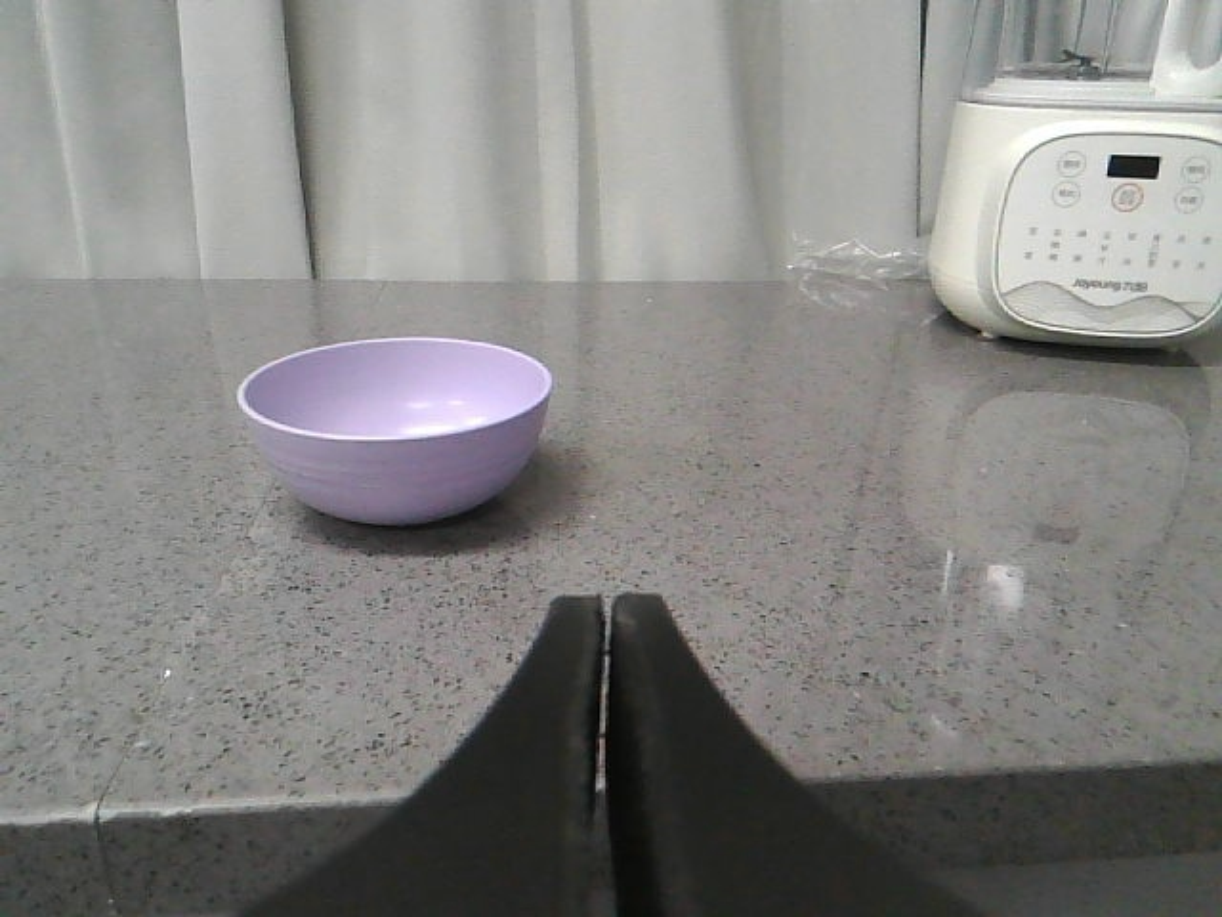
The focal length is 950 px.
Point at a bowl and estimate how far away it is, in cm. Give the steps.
Location: (379, 467)
Endpoints: (252, 431), (539, 431)
Size in the image = 539 - 252 = 287 px
Real size ≈ 11.4 cm
Depth = focal length × real size / size in the image = 950 × 11.4 / 287 = 37.7 cm
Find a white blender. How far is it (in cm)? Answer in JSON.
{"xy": [1079, 209], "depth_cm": 62.8}
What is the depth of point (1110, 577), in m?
0.392
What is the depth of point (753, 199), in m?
0.876
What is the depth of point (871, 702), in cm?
31.4
